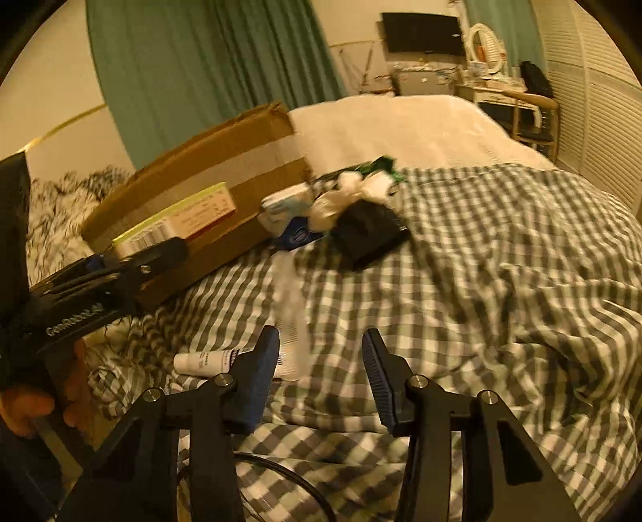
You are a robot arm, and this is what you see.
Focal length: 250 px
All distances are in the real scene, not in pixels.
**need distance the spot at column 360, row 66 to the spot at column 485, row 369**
94.0 inches.

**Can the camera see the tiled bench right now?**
No.

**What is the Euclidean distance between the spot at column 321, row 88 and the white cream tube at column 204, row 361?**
93.9 inches.

